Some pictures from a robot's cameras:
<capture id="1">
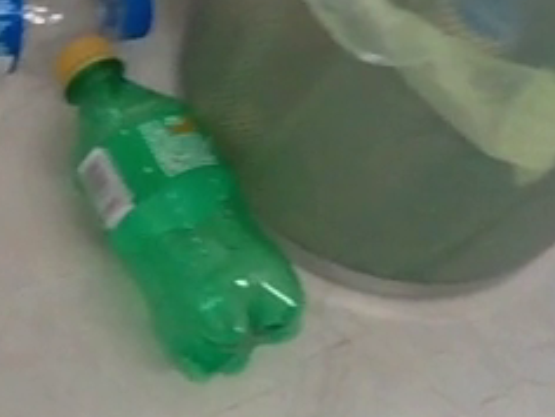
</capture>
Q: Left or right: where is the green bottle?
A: left
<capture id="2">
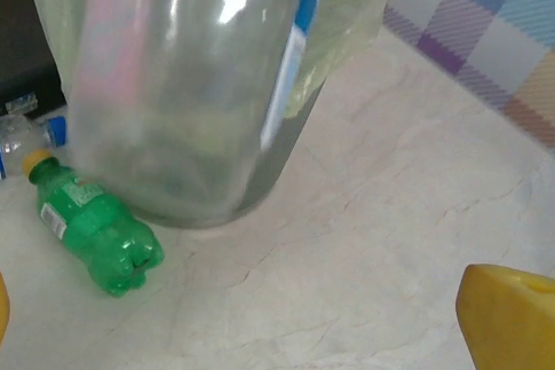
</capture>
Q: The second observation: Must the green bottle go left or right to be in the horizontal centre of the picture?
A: right
